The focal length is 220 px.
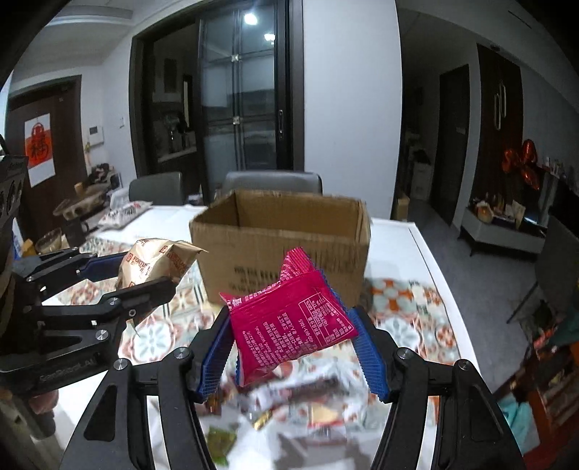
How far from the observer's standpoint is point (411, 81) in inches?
104.38

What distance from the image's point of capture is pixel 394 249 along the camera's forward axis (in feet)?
1.627

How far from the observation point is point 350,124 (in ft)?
3.762

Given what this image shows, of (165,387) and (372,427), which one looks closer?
(165,387)

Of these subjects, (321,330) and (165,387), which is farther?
(321,330)

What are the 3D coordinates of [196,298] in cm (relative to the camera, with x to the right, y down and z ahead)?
(-17.1, 8.7, 36.3)

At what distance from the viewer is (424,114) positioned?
2.641 m

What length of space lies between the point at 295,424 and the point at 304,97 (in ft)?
4.703

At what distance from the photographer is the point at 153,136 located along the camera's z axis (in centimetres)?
163.7

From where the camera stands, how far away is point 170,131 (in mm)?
2426

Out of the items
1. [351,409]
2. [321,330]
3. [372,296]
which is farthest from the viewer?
[372,296]

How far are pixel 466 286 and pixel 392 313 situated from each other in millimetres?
1602

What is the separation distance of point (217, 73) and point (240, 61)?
0.662 feet

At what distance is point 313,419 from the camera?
0.621ft

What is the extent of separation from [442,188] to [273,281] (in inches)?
126.10

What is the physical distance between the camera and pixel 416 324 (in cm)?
30.2

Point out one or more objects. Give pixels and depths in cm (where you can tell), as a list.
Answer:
- gold packet [152,263]: 12.7 cm
- green packet [220,440]
- pink snack packet [289,325]: 10.0 cm
- box [283,260]

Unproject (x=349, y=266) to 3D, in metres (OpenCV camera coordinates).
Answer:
(0.062, 0.020, 0.241)
